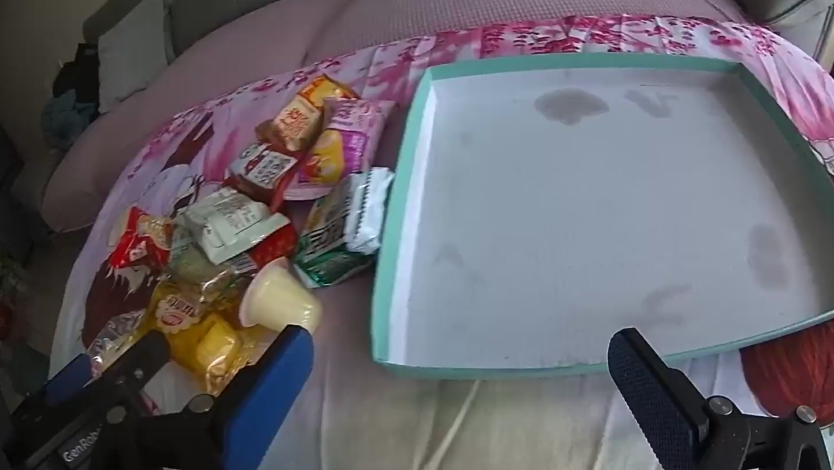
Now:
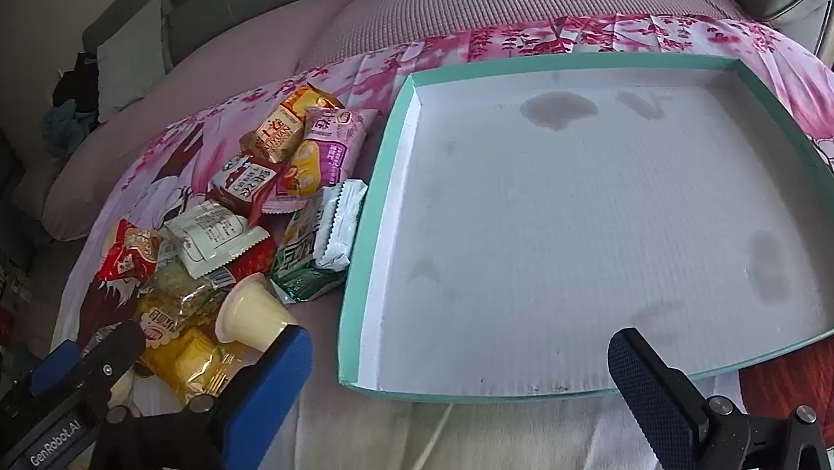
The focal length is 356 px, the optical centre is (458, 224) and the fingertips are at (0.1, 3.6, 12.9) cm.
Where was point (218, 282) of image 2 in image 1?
[240, 268]
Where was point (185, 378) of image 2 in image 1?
[206, 363]
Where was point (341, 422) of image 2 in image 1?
[368, 402]
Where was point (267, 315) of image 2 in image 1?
[291, 299]
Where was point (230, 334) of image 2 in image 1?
[254, 318]
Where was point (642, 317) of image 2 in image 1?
[652, 300]
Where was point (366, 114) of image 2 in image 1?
[385, 105]
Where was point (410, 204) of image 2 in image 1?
[430, 192]
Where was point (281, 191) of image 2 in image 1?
[303, 179]
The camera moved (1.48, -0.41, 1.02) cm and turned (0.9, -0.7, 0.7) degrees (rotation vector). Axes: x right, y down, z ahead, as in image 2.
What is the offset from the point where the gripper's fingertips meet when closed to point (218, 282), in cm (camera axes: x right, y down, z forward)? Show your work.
Match in image 1: (240, 268)
Lens distortion: too large to triangulate
Depth by eye ≈ 18.3 cm
Right of the camera ≈ -14.9 cm
Down from the camera ≈ 3.6 cm
From the fingertips = (right, down, depth) − fingertips = (-14.9, 3.6, 18.3) − (0.1, 3.6, 12.9) = (-15.0, 0.0, 5.4) cm
Would closing now pinch that exact spot? no
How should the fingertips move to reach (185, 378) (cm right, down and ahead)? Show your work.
Match in image 1: (206, 363)
Lens distortion: too large to triangulate
Depth by eye ≈ 14.8 cm
Right of the camera ≈ -15.9 cm
Down from the camera ≈ 9.0 cm
From the fingertips = (right, down, depth) − fingertips = (-15.9, 9.0, 14.8) − (0.1, 3.6, 12.9) = (-16.0, 5.4, 1.9) cm
Would closing now pinch that exact spot? no
